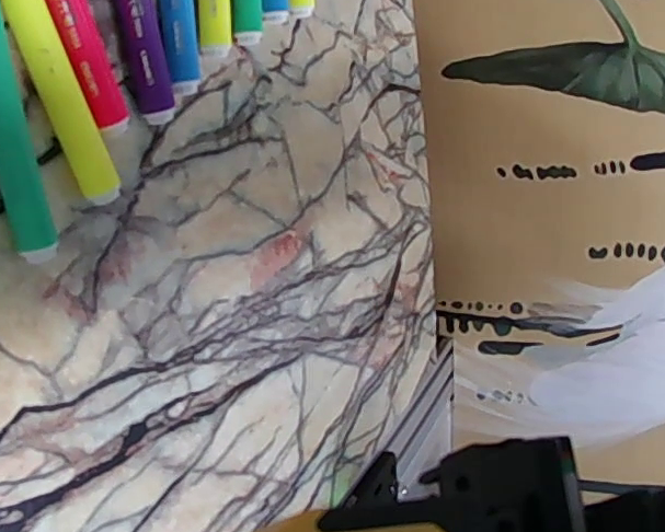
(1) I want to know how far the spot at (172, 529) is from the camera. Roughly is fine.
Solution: ~34 cm
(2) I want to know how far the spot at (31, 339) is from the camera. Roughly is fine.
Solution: ~26 cm
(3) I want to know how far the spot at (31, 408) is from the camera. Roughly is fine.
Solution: ~26 cm
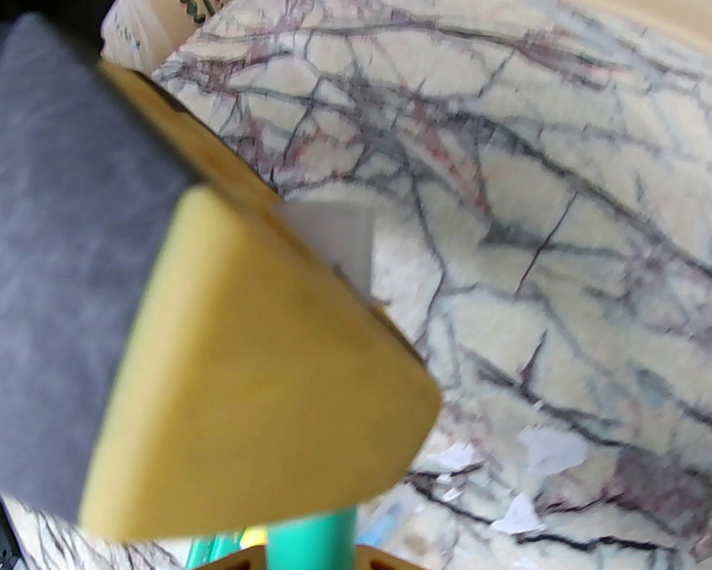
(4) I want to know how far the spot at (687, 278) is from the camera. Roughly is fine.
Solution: ~20 cm
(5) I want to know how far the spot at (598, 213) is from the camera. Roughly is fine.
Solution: ~24 cm
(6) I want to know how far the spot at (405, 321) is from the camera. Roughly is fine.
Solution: ~25 cm
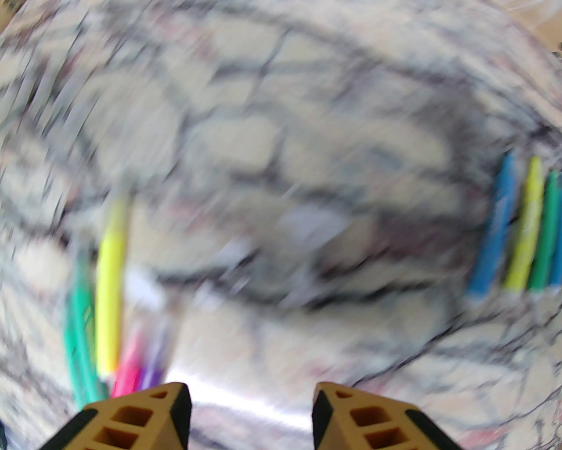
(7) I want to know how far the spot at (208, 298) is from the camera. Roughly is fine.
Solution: ~17 cm
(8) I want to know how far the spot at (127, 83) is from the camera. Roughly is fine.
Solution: ~20 cm
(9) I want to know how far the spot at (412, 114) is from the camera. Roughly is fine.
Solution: ~17 cm
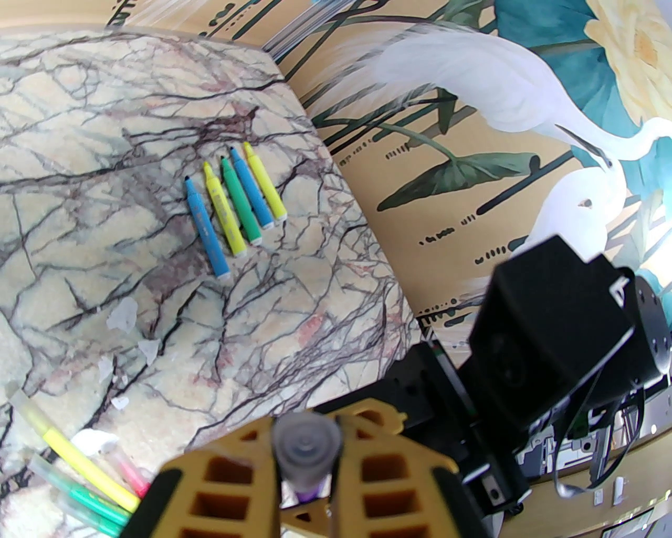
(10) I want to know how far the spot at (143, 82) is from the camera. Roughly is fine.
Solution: ~37 cm
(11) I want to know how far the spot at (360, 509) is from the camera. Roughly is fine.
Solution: ~5 cm
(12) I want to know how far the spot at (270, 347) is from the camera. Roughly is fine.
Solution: ~38 cm
